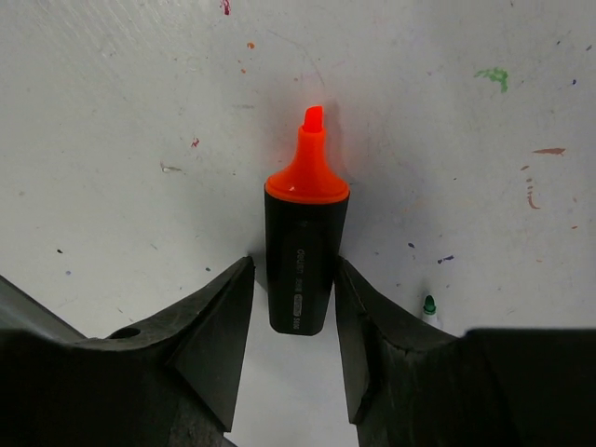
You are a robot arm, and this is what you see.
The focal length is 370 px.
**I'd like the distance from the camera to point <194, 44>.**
10.4 centimetres

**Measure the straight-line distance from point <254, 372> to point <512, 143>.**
16.7 centimetres

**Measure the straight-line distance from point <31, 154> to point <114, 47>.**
5.5 centimetres

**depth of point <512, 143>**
11.5 centimetres

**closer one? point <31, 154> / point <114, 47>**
Point <114, 47>

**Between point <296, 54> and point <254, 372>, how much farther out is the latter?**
9.7 centimetres

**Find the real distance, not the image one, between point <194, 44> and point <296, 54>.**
3.0 centimetres

